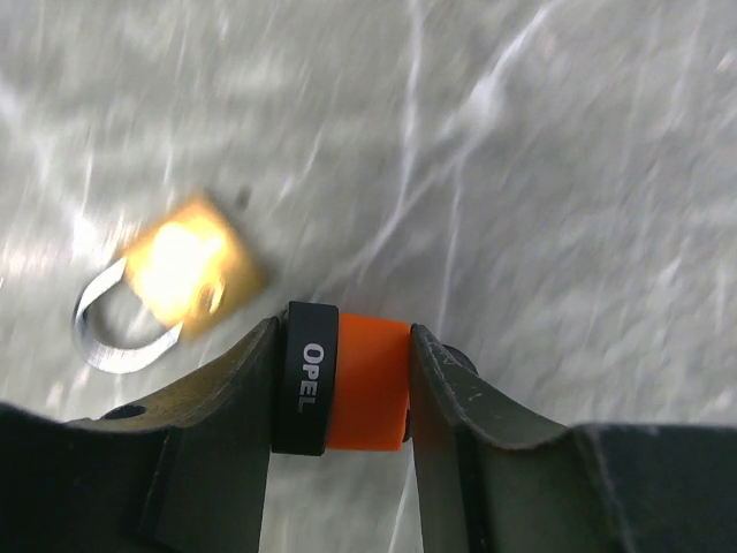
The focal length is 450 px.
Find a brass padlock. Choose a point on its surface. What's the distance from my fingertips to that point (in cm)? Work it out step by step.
Where the fingertips would meet: pixel (349, 333), depth ≈ 14.9 cm
Brass padlock: pixel (190, 270), depth ≈ 13.7 cm
Forward = object depth - fingertip depth = 13.7 - 14.9 = -1.2 cm
Right of the fingertips ≈ -4.8 cm
Down from the fingertips ≈ -2.0 cm
Total distance = √(forward² + right² + down²) = √((-1.2)² + (-4.8)² + (-2.0)²) = 5.3 cm
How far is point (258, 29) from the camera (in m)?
0.144
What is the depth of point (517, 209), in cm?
16.7
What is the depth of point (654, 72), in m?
0.170
